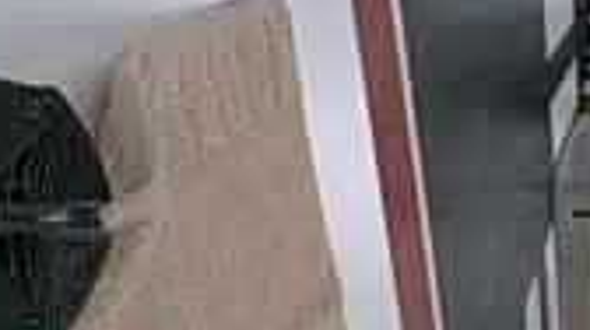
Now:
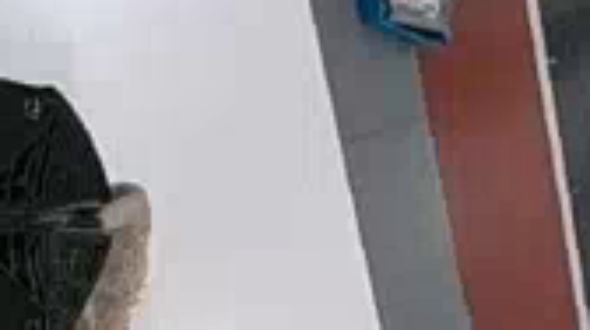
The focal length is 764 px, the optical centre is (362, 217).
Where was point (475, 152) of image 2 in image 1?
hidden
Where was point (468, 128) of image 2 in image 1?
hidden
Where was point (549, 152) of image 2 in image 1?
[394, 46]
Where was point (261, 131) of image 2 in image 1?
[316, 25]
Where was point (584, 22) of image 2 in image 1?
out of view
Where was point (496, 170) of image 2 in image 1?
hidden
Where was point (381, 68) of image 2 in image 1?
out of view
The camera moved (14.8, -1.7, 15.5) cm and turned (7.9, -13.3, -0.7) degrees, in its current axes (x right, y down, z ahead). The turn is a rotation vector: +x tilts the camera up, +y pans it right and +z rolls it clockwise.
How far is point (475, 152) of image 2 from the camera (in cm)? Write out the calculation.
In image 1: hidden, so can't triangulate
Estimated depth ≈ 239.8 cm
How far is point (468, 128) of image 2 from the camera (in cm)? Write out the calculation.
In image 1: hidden, so can't triangulate
Estimated depth ≈ 236.1 cm
